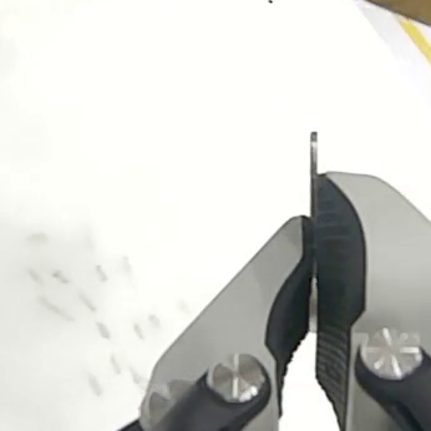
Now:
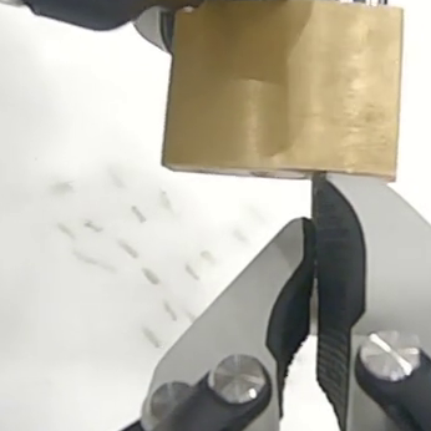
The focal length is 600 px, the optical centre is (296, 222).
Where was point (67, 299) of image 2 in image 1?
[27, 340]
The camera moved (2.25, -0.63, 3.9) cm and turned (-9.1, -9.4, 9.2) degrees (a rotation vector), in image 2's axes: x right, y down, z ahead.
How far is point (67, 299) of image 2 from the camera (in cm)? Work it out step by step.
In image 1: (27, 340)
Lens distortion: too large to triangulate
Depth by eye ≈ 22.1 cm
